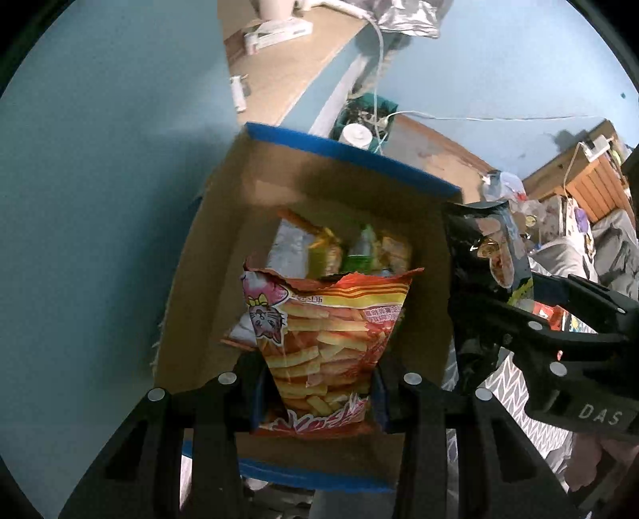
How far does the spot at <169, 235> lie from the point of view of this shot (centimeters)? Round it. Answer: 23 centimeters
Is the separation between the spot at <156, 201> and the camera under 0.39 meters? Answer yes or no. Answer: Yes
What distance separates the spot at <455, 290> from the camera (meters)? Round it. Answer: 0.11 meters
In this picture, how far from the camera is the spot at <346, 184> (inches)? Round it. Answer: 10 inches
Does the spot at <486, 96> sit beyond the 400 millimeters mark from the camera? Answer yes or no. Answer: Yes
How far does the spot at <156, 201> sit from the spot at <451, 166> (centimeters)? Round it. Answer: 145 centimeters
